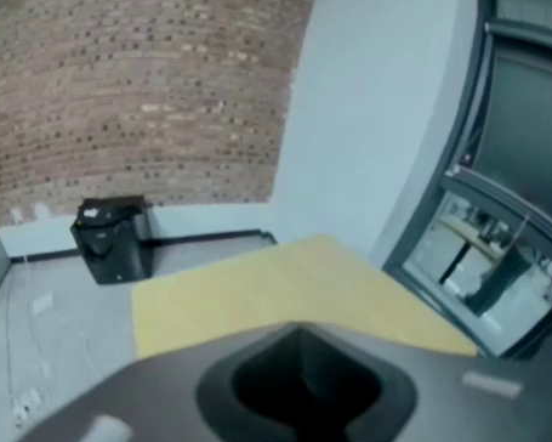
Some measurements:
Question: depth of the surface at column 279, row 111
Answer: 133.9 cm.

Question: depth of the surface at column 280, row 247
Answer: 53.3 cm.

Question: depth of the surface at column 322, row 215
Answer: 107.6 cm.

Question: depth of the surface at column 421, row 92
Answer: 48.3 cm.

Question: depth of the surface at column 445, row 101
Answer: 46.2 cm.

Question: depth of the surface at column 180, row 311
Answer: 31.5 cm.

